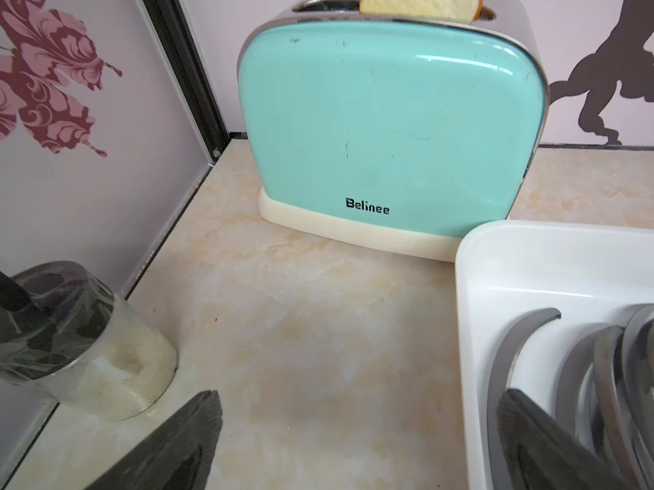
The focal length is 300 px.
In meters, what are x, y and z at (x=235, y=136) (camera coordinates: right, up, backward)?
(-0.153, 0.175, -0.523)

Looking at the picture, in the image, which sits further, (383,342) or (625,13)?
(625,13)

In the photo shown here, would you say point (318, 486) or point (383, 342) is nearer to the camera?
point (318, 486)

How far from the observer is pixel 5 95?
0.891ft

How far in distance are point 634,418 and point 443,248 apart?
0.561ft

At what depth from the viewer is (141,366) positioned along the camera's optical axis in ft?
0.760

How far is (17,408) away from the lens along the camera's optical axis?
259 millimetres

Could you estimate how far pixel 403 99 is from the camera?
0.198 meters

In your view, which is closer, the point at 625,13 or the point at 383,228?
the point at 383,228

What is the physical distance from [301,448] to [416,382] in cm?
9.6

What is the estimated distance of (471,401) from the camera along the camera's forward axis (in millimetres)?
152

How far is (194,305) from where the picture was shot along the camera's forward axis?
0.982ft

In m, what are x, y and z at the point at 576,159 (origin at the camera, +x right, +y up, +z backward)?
(0.348, 0.111, -0.379)

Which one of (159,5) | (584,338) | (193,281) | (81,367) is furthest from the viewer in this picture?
(159,5)

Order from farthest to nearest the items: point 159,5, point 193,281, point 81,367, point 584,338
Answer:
point 159,5 > point 193,281 > point 584,338 > point 81,367

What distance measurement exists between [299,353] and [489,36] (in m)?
0.255

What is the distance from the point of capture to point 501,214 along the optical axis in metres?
0.241

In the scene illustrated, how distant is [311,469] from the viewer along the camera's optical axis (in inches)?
8.09

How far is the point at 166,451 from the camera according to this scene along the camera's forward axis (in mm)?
79

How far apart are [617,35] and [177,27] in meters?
0.569

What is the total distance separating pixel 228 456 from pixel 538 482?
20.4 cm

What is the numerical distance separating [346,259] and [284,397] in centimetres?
13.4

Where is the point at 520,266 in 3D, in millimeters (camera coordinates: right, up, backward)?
(170, -17, -244)
